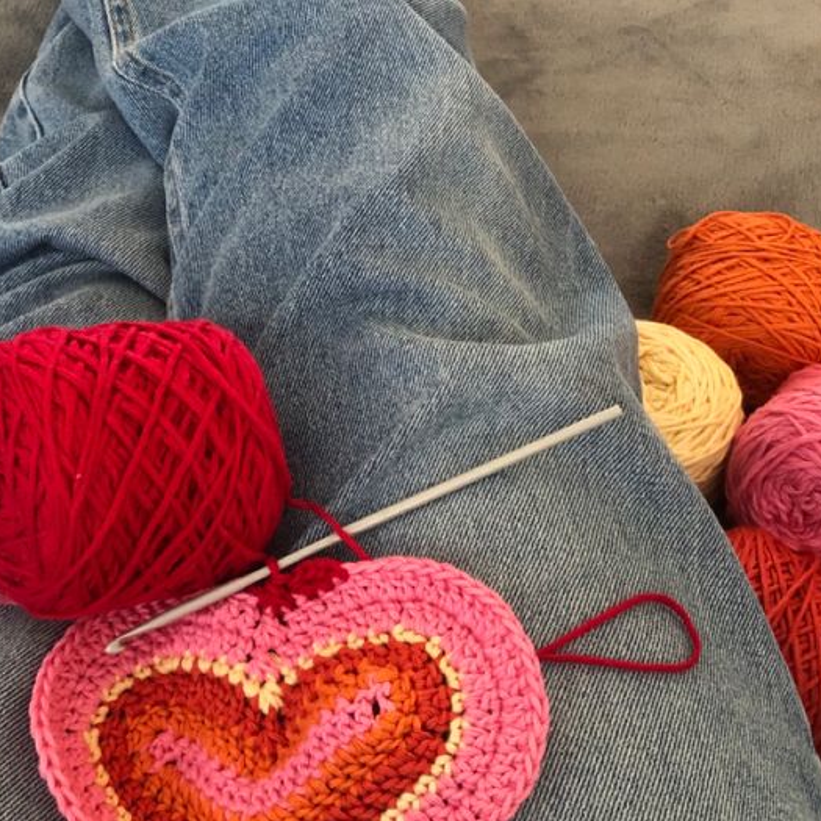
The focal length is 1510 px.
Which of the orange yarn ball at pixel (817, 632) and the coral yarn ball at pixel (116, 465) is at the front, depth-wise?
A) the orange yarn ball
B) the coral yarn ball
B) the coral yarn ball
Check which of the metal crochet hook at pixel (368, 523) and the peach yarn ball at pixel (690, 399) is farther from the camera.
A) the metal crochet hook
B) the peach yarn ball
B) the peach yarn ball
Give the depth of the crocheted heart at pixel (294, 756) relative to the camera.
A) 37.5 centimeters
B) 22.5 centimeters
A) 37.5 centimeters
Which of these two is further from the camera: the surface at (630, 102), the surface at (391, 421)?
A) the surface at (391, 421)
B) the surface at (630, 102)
B) the surface at (630, 102)
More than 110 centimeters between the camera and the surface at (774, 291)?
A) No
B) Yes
A) No
